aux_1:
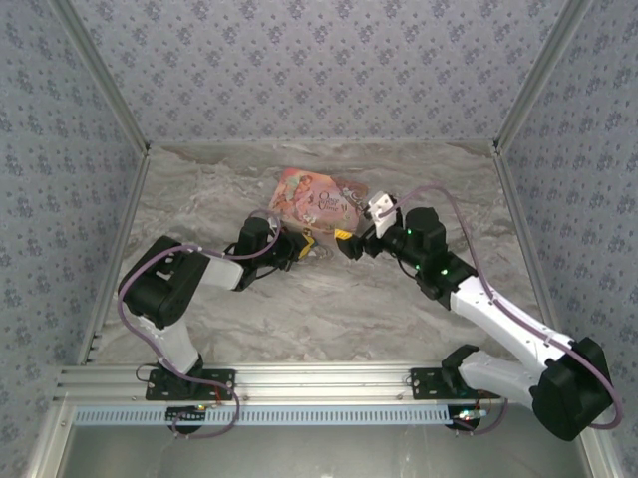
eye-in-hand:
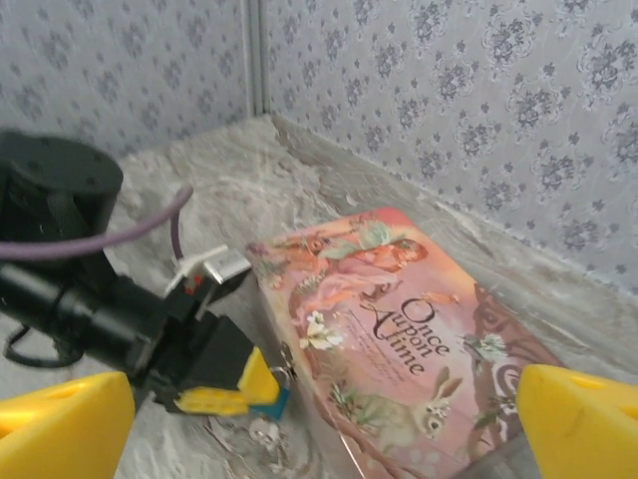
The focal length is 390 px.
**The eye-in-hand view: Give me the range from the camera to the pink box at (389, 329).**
11.9 inches

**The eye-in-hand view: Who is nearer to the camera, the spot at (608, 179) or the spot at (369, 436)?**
the spot at (369, 436)

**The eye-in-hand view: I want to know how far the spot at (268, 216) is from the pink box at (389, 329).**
11.1 inches

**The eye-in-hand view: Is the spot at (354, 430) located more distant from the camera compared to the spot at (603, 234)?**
nope

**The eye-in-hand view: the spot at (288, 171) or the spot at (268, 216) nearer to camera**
the spot at (268, 216)

